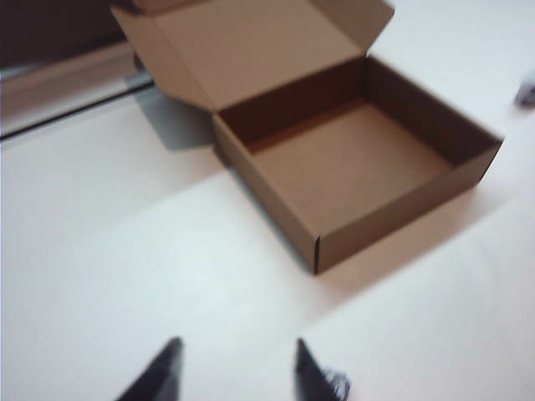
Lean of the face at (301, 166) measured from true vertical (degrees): 90 degrees
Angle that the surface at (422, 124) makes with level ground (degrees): 90 degrees
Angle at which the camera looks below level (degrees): 51 degrees
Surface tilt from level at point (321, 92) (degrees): 89 degrees
